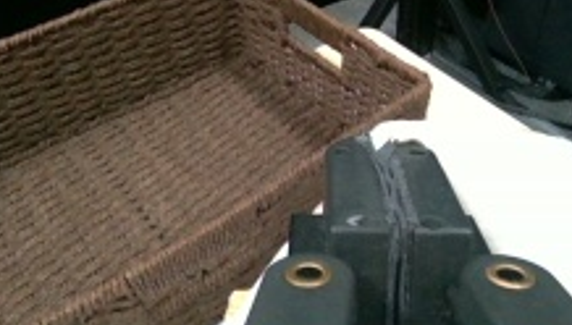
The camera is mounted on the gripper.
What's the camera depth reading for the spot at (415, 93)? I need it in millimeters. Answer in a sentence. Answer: The distance between the lens and the spot at (415, 93) is 378 millimeters.
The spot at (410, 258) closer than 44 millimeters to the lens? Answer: nope
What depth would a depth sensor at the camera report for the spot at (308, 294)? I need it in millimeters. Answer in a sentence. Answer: By my estimate, the spot at (308, 294) is 69 millimeters from the camera.
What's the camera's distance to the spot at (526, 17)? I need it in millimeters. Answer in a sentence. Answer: The distance from the camera to the spot at (526, 17) is 1402 millimeters.
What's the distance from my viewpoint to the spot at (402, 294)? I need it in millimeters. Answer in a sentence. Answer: The camera sees the spot at (402, 294) at a depth of 81 millimeters.
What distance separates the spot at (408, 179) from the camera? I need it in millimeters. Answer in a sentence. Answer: From the lens, the spot at (408, 179) is about 93 millimeters away.
